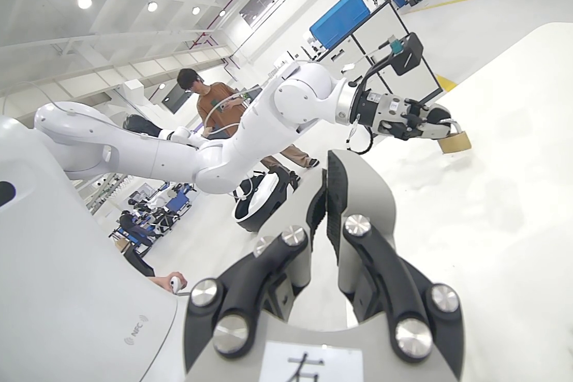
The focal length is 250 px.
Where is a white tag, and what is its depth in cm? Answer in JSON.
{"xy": [322, 378], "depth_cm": 5.7}
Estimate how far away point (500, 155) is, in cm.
35.6
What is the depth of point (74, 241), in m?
0.299
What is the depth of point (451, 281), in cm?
27.9
